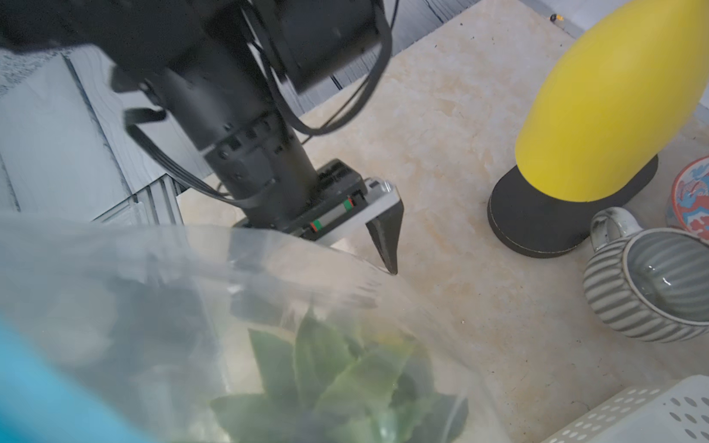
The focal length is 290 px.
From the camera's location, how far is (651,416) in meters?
0.258

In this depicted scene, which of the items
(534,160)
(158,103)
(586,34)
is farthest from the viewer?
(534,160)

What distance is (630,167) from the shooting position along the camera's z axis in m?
0.191

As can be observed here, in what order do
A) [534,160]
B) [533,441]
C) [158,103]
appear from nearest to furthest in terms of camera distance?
1. [158,103]
2. [534,160]
3. [533,441]

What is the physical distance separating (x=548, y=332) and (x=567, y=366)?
0.035m

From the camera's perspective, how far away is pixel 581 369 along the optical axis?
0.998 feet

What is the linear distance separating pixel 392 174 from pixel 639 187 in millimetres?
288

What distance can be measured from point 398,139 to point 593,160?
0.988 feet

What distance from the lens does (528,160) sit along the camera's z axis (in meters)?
0.219

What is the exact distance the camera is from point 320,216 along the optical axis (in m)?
0.185

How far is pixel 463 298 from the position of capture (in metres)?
0.356

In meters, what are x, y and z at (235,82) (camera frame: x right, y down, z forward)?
(-0.060, -0.064, 0.148)

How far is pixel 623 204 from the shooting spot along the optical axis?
343 mm

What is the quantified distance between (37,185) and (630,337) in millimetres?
860

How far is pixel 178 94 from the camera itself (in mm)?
143

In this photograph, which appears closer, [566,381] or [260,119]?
[260,119]

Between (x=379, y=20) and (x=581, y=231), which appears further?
(x=581, y=231)

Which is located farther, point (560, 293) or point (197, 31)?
point (560, 293)

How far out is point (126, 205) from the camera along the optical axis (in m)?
0.535

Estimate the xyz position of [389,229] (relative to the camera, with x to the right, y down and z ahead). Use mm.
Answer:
(26, 6, 215)

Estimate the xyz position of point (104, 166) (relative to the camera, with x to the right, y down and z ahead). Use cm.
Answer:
(-44.3, -9.0, 50.6)

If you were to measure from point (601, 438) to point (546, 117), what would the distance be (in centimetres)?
23.8

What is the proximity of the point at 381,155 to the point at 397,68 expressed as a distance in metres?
0.168
